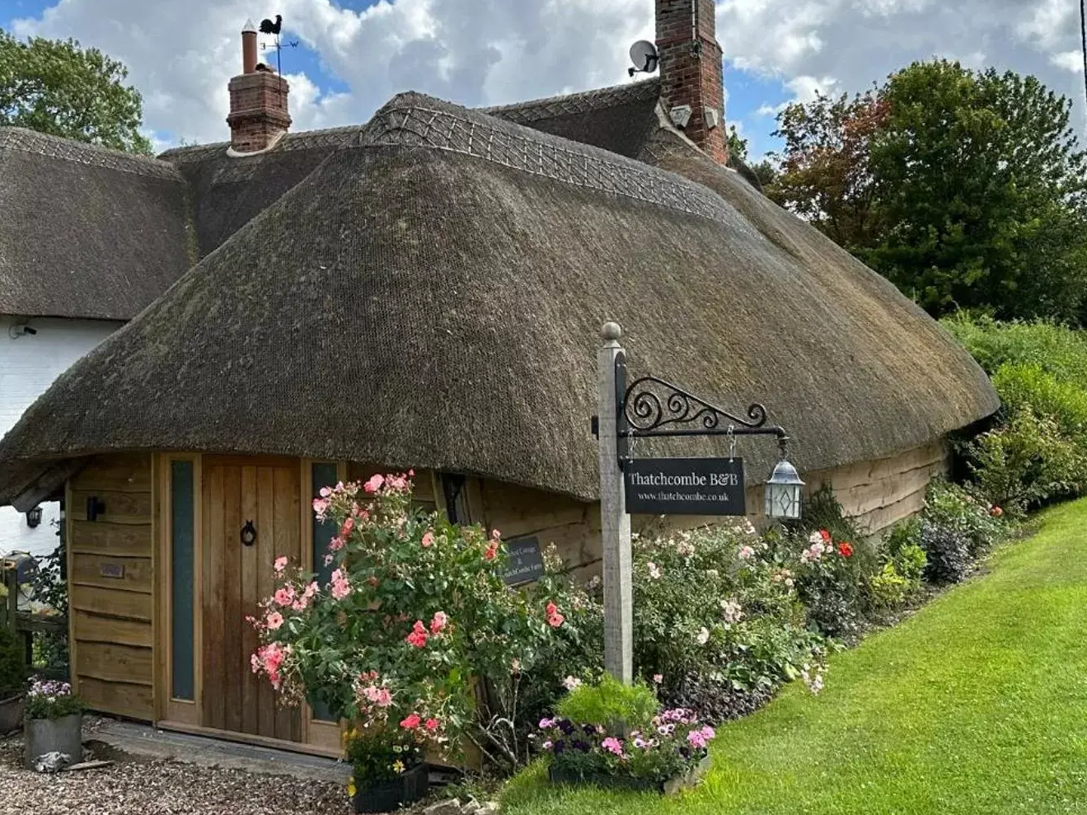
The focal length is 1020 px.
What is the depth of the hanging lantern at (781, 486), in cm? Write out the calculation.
Edges: (787, 458), (780, 522)
Actual size ≈ 33.1 cm
Size in the image = √((787 − 780)² + (522 − 458)²) = 64 px
Depth = focal length × actual size ÷ size in the image = 1020 × 33.1 ÷ 64 = 527.5 cm
